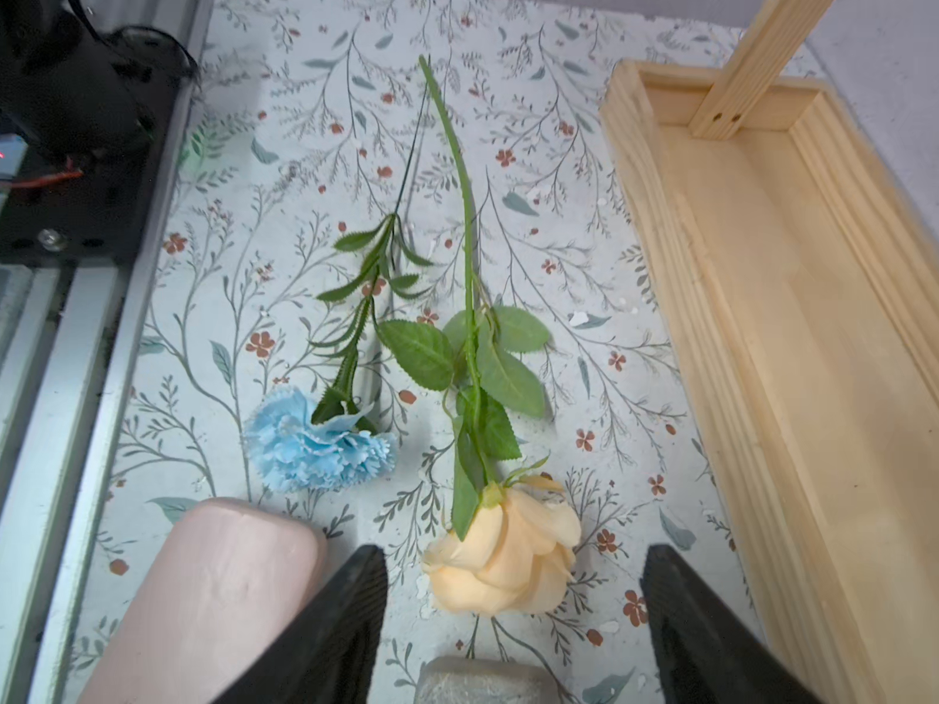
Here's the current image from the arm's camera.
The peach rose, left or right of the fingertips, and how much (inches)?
left: 0.2 inches
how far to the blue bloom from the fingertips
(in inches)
5.0 inches
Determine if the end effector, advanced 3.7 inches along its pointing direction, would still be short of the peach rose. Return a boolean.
false
